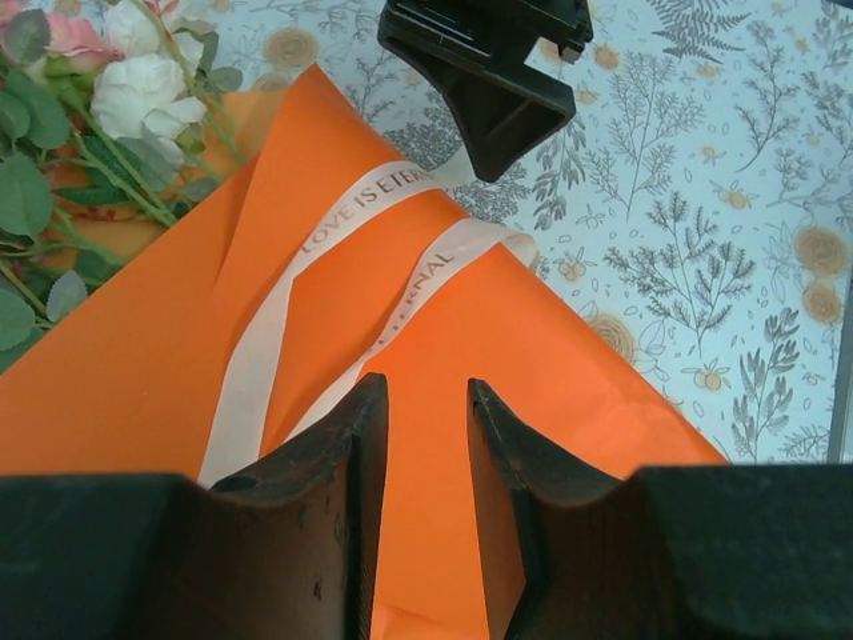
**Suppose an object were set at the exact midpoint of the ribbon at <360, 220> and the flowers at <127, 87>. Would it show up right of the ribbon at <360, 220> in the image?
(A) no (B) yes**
(A)

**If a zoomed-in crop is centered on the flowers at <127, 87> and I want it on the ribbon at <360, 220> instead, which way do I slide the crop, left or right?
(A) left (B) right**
(B)

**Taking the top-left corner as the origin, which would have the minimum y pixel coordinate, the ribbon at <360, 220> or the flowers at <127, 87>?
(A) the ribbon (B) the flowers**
(B)

